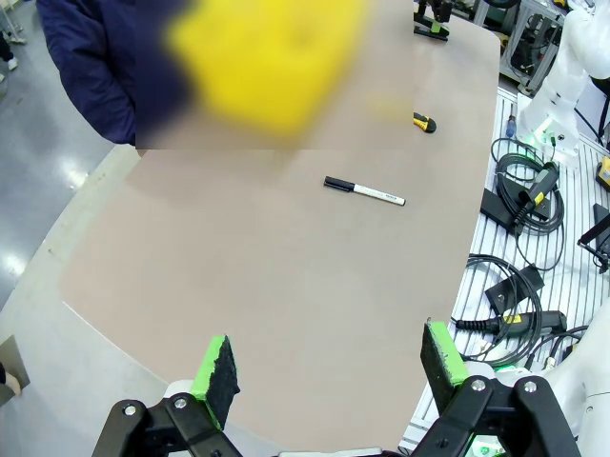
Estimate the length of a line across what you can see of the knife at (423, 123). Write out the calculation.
Physical size ≈ 4.9 cm
Edge pixels: (412, 119), (436, 128)
Size in the image = √((436 − 412)² + (128 − 119)²) = 26 px
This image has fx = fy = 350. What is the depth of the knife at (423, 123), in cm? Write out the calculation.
Distance from the camera = focal length × physical size ÷ size in the image = 350 × 4.9 ÷ 26 = 66.0 cm
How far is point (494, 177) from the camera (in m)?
0.761
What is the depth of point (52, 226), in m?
1.525
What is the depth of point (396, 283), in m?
0.494
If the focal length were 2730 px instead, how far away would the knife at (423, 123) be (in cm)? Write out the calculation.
Distance from the camera = focal length × physical size ÷ size in the image = 2730 × 4.9 ÷ 26 = 514.5 cm
